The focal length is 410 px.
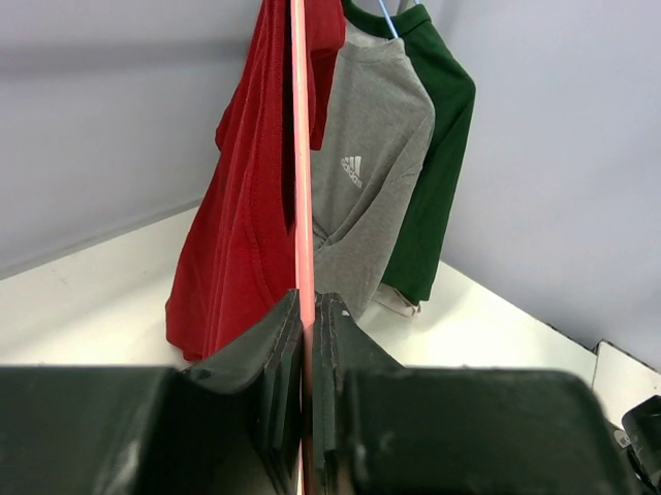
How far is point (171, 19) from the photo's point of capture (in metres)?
0.552

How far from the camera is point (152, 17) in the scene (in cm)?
53.0

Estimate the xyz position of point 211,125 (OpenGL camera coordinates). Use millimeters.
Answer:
(-204, 228, -713)

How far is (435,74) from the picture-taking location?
0.454 meters

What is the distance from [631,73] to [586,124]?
0.081 metres

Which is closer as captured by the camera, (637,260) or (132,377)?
(132,377)

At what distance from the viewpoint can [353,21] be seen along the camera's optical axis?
499 mm

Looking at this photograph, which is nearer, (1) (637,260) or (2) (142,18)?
(2) (142,18)

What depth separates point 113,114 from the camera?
21.93 inches

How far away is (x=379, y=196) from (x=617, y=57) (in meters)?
0.408

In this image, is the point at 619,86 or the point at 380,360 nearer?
the point at 380,360

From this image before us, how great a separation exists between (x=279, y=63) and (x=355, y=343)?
132 millimetres

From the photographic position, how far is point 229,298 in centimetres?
21.9

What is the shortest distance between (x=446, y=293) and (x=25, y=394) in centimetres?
73.3

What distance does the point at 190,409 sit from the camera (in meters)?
0.042

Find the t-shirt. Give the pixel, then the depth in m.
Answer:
[243,227], 0.203 m

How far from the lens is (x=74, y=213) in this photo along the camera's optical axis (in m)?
0.590

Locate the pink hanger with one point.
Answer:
[303, 186]

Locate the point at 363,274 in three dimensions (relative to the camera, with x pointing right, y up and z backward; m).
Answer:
(0.049, -0.028, -0.543)
